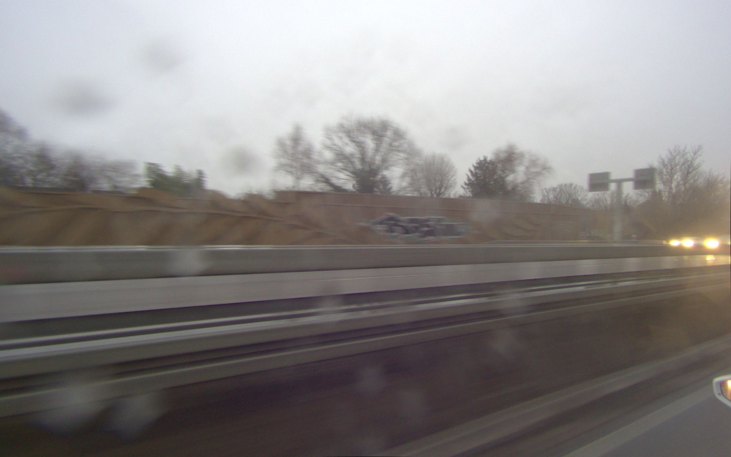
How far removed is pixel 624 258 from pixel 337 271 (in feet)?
15.6

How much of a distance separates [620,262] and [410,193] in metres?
36.8

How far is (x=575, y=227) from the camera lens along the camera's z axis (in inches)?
1350

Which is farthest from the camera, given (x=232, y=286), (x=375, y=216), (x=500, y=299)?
(x=375, y=216)

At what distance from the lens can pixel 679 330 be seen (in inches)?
224

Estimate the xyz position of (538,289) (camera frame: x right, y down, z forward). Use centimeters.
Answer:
(218, 71, 479)

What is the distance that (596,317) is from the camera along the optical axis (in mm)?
6012

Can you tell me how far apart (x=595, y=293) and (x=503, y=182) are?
48287 mm

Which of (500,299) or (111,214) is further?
(111,214)

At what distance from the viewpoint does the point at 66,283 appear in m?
2.25

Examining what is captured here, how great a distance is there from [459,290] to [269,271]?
8.75 ft

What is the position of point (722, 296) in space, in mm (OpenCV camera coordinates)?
(8085, 1434, 8564)

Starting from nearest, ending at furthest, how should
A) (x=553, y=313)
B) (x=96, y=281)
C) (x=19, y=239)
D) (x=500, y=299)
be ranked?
(x=96, y=281)
(x=500, y=299)
(x=553, y=313)
(x=19, y=239)

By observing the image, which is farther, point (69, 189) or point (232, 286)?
point (69, 189)

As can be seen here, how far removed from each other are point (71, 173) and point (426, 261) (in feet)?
161

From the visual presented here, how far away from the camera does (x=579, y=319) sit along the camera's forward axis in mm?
5865

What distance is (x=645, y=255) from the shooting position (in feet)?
21.1

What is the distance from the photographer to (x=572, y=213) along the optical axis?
34.1 metres

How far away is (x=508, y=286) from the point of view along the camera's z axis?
204 inches

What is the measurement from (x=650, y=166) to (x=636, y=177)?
161cm

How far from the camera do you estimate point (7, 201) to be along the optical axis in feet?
62.4

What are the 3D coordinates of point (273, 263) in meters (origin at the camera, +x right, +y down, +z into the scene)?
(-0.72, 0.23, 2.85)

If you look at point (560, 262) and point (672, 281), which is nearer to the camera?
point (560, 262)
